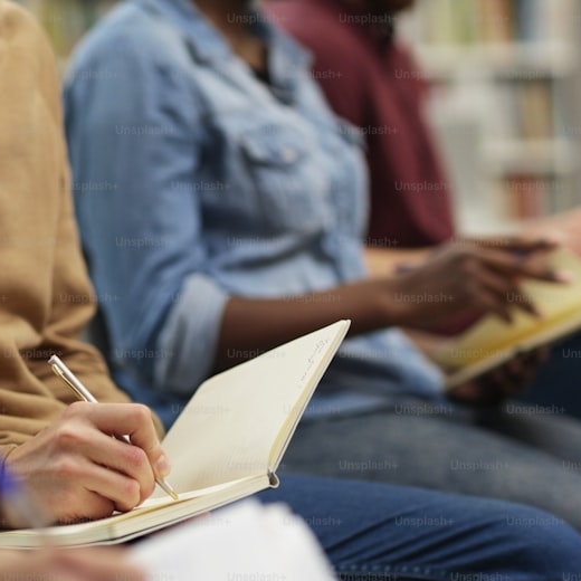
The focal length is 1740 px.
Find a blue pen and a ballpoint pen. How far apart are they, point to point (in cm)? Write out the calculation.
Blue pen: at (15, 497), depth ≈ 94.6 cm
Ballpoint pen: at (92, 399), depth ≈ 101.1 cm
Gap in the image plane ≈ 6.5 cm
Depth gap = 101.1 − 94.6 = 6.5 cm
Distance = √(gap in the image plane² + depth gap²) = √(6.5² + 6.5²) = 9.2 cm
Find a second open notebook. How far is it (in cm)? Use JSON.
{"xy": [213, 445], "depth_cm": 102.0}
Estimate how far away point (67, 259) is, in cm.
120.7
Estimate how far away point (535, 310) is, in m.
1.35
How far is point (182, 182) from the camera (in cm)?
132.6
